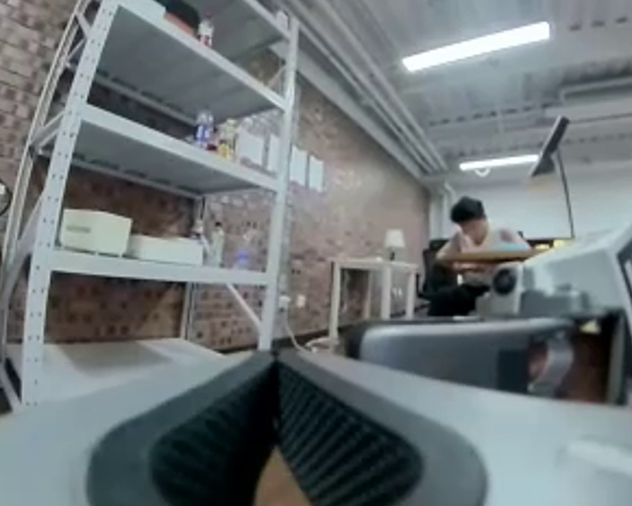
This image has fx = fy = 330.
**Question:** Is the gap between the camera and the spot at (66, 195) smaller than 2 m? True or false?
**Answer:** true

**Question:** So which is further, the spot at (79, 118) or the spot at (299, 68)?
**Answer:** The spot at (299, 68) is the farther one.

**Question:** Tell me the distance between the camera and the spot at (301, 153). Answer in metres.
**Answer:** 2.47 m, roughly.

